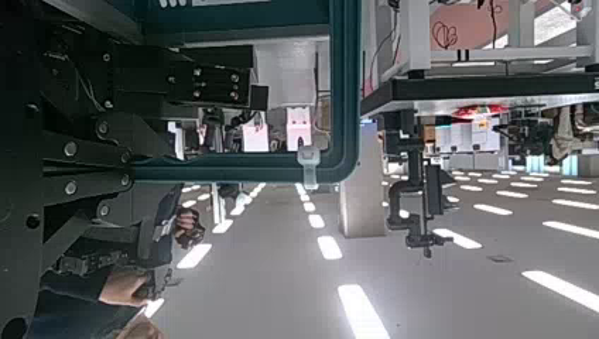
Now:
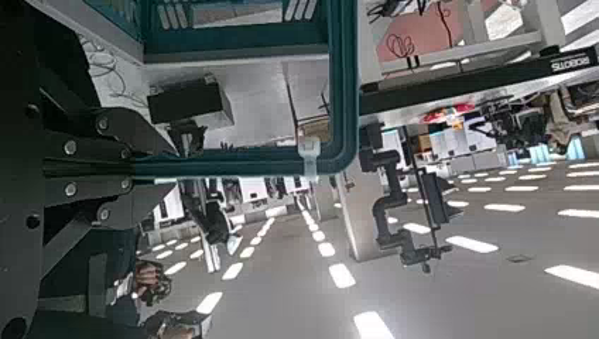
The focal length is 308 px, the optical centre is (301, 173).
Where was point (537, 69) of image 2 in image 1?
[579, 85]
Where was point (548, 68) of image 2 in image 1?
[591, 85]
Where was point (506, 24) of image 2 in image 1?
[549, 30]
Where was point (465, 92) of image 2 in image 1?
[504, 95]
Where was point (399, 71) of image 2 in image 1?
[447, 62]
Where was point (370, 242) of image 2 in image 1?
[361, 221]
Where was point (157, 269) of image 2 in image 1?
[194, 216]
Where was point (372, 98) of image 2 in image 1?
[414, 85]
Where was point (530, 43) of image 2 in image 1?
[579, 56]
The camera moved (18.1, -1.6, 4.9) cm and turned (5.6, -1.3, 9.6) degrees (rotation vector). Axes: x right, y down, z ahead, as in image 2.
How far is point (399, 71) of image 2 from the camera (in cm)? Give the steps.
Same point in image 1: (447, 62)
Lens distortion: small
With the camera's turn undone = (447, 62) rotated by (-5.6, 1.3, -9.6) degrees = (433, 71)
Shift in x = 433 − 399 = 34 px
Pixels from centre = 433 − 301 = 132 px
Depth = (focal length × move right − pixels from centre × move ahead) / shift = (308 × 18.1 − 132 × 4.9) / 34 = (5574.8 − 646.8) / 34 = 4928 / 34 = 144.9 cm
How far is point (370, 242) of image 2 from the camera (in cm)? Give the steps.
Same point in image 1: (361, 221)
Lens distortion: small
With the camera's turn undone = (361, 221) rotated by (-5.6, 1.3, -9.6) degrees = (379, 241)
Shift in x = 379 − 370 = 9 px, too small to triangulate
Depth by eye ≈ 570.1 cm
